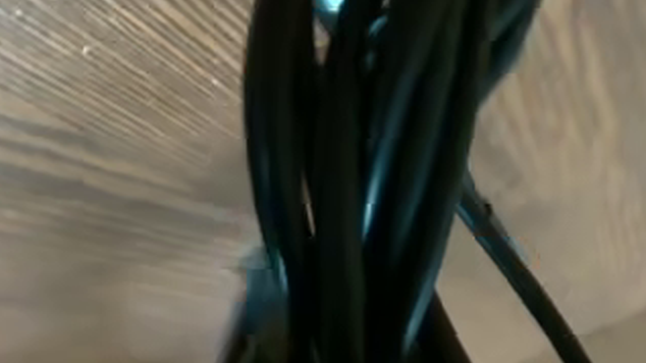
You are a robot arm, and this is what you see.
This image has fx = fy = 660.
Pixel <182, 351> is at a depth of 0.444 m.
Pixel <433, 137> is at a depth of 0.074 m.
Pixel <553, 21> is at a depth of 0.235 m.
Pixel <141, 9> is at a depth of 0.178 m.
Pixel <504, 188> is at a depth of 0.357 m.
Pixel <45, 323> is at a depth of 0.344 m.
